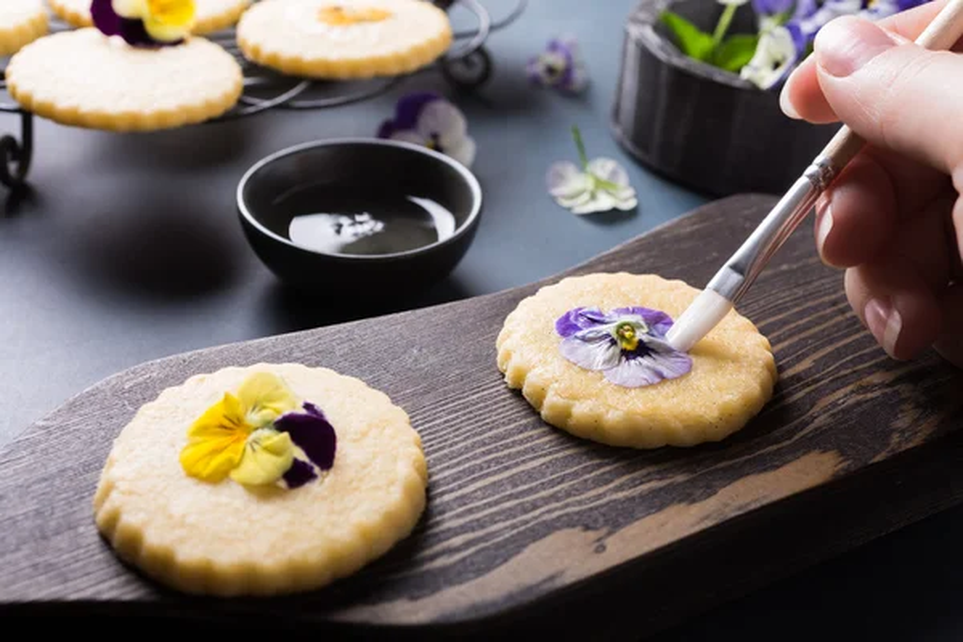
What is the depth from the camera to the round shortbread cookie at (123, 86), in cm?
48.7
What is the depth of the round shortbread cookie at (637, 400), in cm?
38.4
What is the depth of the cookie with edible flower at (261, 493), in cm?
34.4
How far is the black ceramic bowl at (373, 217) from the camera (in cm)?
46.3
